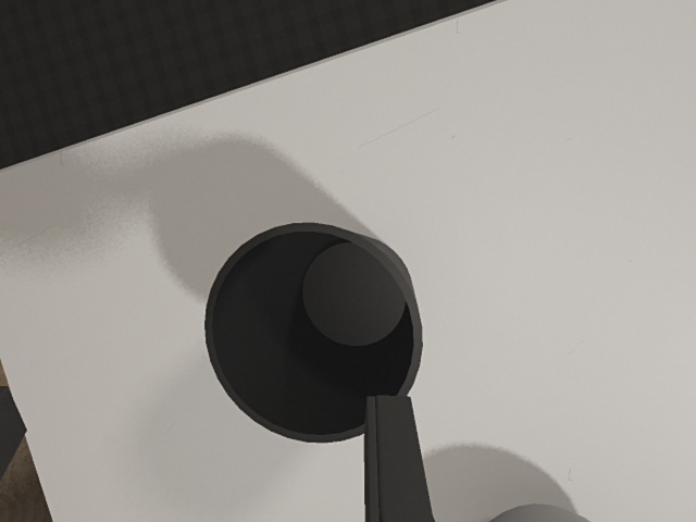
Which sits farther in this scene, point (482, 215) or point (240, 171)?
point (240, 171)

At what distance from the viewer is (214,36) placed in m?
1.18

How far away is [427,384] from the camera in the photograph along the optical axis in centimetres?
28.0

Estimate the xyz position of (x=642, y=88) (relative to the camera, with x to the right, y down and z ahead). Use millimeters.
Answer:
(118, -69, 244)

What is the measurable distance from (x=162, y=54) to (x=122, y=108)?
139mm

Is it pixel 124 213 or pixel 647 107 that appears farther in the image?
pixel 124 213

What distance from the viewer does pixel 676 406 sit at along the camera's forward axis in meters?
0.26

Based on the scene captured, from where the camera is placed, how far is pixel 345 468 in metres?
0.29

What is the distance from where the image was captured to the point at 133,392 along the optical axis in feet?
1.03

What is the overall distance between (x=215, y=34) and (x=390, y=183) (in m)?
1.03

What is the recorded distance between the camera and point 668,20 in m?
0.24

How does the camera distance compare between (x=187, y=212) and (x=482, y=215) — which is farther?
(x=187, y=212)

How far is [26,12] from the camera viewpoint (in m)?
1.26

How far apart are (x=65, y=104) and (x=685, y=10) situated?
1279 mm

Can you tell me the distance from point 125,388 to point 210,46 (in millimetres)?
1007

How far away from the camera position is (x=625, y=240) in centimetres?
25.3

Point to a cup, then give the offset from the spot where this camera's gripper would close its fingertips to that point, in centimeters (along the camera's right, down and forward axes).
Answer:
[312,330], offset (1.8, -0.2, 14.4)

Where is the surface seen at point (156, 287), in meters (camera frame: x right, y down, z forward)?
(-0.096, 0.013, 0.304)
